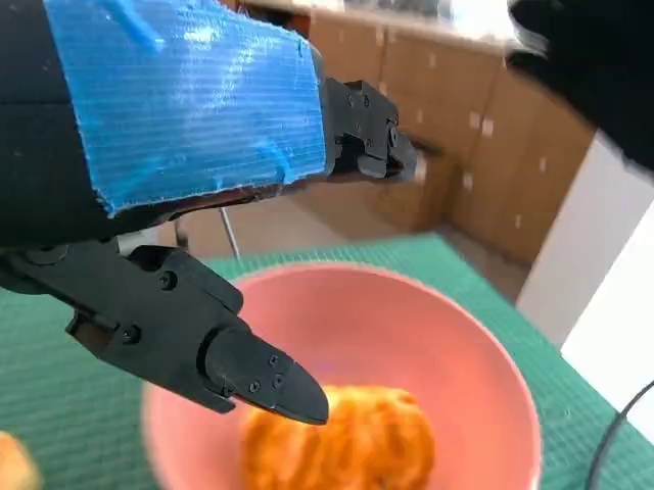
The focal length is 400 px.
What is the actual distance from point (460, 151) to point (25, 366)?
5.843ft

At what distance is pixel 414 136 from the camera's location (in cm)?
197.0

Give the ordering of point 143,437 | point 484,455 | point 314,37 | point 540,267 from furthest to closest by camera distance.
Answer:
point 314,37 > point 540,267 > point 143,437 > point 484,455

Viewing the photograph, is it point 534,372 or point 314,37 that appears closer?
point 534,372

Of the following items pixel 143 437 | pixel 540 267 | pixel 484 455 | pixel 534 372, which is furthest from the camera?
pixel 540 267

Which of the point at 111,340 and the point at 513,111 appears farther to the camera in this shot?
the point at 513,111

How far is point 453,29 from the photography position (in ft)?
5.76

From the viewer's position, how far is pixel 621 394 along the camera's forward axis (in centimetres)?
88.2

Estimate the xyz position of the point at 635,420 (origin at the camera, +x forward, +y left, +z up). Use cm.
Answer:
(32.4, -25.3, -14.1)

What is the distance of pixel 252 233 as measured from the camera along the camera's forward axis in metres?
1.75

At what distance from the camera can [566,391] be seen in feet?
1.10

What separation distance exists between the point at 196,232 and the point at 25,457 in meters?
1.49

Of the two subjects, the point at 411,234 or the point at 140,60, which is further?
the point at 411,234

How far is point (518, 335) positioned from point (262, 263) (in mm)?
274

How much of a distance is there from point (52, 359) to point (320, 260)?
0.27m

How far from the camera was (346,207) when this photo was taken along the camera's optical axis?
2.02 metres

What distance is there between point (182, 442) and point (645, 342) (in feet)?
3.15

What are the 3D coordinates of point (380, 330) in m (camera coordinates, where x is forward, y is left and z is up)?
(0.299, -0.041, -0.062)

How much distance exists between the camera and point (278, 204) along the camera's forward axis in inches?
78.13

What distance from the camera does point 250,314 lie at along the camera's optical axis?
10.77 inches

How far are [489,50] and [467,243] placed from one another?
80.4 centimetres

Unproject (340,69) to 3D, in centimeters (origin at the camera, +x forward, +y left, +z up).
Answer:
(226.6, -8.5, 100.9)

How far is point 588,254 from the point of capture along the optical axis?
835 millimetres
